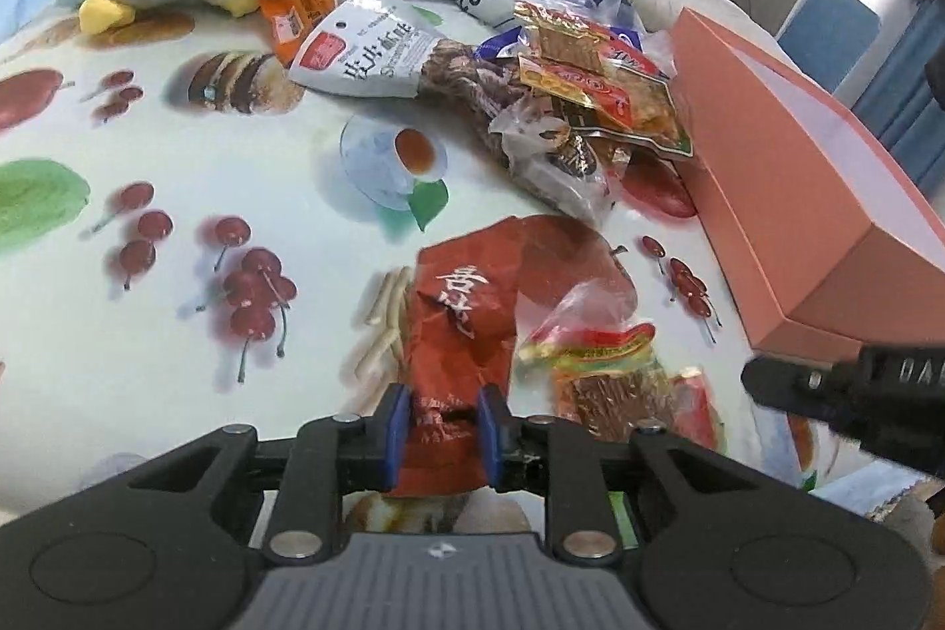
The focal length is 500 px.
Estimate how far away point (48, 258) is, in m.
0.18
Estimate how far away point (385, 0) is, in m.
0.34
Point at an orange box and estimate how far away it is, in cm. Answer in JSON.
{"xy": [835, 254], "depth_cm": 22.2}
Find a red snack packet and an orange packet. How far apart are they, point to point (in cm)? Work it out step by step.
Red snack packet: at (462, 311), depth ≈ 17.1 cm
Orange packet: at (291, 16), depth ≈ 34.6 cm
Offset across the image ≈ 25.5 cm
Depth offset = 34.6 - 17.1 = 17.5 cm
Distance = √(offset across the image² + depth offset²) = √(25.5² + 17.5²) = 30.9 cm
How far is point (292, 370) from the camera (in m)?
0.19
